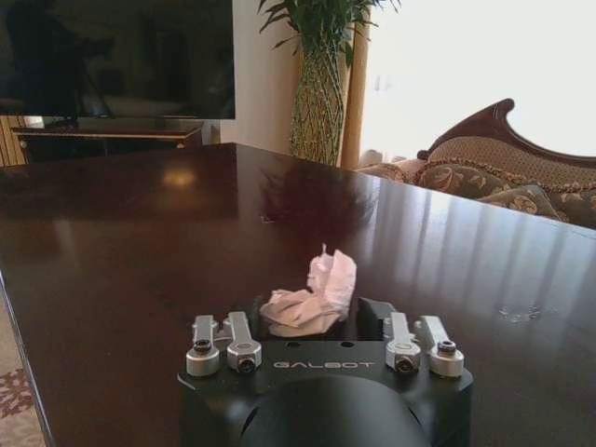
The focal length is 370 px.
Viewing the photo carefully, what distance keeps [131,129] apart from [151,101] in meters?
0.212

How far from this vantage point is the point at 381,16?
2.354 m

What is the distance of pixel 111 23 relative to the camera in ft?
6.704

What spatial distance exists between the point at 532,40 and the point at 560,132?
0.478m

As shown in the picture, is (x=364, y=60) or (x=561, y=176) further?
(x=364, y=60)

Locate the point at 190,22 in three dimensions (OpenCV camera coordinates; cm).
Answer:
(-59.4, -116.2, 206.7)

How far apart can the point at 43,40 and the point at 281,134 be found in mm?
1609

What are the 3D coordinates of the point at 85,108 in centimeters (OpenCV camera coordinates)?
(-127.9, -71.8, 221.0)

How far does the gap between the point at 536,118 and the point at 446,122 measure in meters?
0.470

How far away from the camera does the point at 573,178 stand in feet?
4.160

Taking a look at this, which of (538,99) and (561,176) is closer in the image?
(561,176)

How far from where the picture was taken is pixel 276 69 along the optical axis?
267.0 cm

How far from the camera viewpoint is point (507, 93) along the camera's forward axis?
191.6cm

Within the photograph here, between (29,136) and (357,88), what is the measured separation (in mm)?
2106

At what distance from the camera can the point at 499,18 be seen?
6.128ft

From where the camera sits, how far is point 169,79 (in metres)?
2.172

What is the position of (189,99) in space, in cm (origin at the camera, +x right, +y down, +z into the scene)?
(-64.2, -77.6, 222.3)

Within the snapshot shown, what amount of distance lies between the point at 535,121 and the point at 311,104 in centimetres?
116.8

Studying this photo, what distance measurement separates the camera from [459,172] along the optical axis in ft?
4.521

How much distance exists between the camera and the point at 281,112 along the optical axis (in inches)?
111.37
